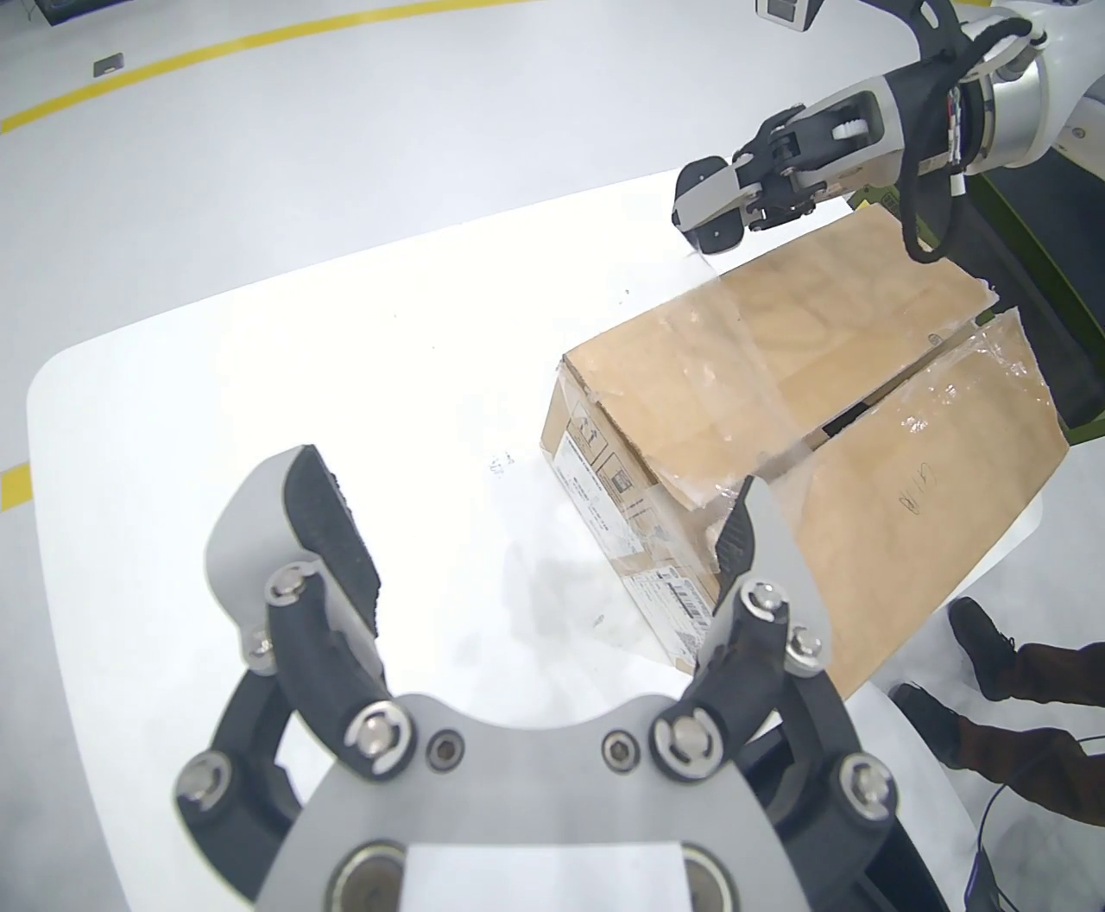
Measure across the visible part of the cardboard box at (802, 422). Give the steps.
Real size ≈ 23.8 cm
Opposite edges: (716, 279), (923, 620)
Size in the image = √((923 - 716)² + (620 - 279)²) = 399 px
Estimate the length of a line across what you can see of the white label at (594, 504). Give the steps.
Real size ≈ 10.0 cm
Opposite edges: (557, 449), (628, 555)
Size in the image = √((628 - 557)² + (555 - 449)²) = 128 px
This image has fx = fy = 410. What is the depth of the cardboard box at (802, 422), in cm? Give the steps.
Depth = focal length · real size / size in the image = 410 · 23.8 / 399 = 24.5 cm
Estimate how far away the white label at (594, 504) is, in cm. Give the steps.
Depth = focal length · real size / size in the image = 410 · 10.0 / 128 = 32.0 cm
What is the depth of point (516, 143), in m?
1.353
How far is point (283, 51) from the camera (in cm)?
138.1
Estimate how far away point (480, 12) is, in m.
1.554
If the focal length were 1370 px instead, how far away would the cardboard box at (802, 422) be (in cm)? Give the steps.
Depth = focal length · real size / size in the image = 1370 · 23.8 / 399 = 81.7 cm
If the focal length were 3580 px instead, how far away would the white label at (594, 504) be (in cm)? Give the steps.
Depth = focal length · real size / size in the image = 3580 · 10.0 / 128 = 279.7 cm
